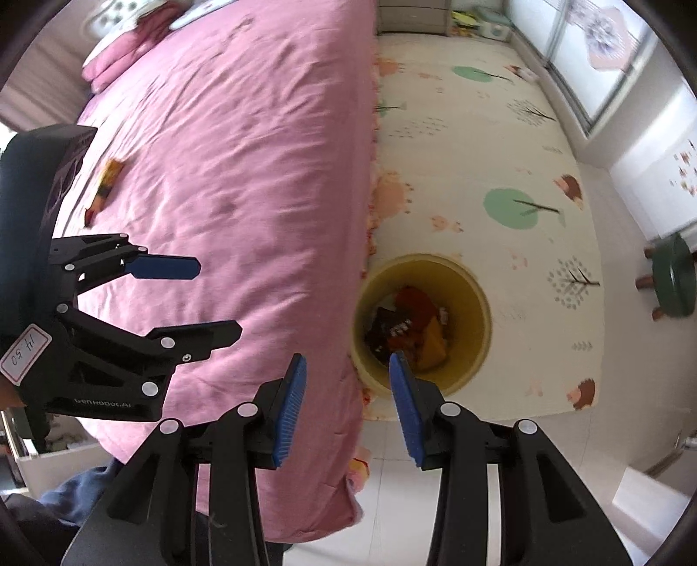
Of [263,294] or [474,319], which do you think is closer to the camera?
[263,294]

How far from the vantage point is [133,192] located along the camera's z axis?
0.356 metres

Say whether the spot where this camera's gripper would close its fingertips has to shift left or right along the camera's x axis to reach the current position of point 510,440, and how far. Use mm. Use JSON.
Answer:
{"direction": "right", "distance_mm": 49}

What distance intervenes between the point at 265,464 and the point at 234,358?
22.1 cm

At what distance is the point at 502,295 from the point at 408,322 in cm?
31.4

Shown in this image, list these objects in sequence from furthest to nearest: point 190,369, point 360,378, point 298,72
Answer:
point 360,378 → point 298,72 → point 190,369

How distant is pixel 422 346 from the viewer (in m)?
0.642

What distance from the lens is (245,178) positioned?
0.305 meters

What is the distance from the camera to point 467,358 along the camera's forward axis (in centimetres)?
50.0

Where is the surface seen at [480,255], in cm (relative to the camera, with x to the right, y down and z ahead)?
(40.4, -11.3, 73.7)

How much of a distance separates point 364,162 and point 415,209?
388 millimetres

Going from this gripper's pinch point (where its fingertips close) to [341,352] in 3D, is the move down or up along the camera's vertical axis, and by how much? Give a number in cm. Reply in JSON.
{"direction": "down", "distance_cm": 4.1}

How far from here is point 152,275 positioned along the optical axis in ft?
0.504

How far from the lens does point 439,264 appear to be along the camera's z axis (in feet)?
1.636

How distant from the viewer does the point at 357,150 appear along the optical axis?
0.396m

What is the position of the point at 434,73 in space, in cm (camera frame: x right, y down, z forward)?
(40.2, -100.3, 86.8)

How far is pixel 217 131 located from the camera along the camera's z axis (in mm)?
333

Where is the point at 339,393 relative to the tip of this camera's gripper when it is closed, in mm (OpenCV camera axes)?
(-11, 100, 214)

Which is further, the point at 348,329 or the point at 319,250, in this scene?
the point at 348,329

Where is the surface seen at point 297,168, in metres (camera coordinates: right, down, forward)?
(-0.061, -0.152, 0.299)

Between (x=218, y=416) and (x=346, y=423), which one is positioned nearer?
(x=218, y=416)

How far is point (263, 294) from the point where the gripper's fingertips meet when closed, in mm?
174

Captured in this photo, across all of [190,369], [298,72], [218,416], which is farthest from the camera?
[298,72]

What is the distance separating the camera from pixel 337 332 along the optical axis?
326mm

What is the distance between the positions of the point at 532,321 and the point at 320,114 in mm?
783

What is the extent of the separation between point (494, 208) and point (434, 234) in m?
0.234

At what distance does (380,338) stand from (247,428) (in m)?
0.637
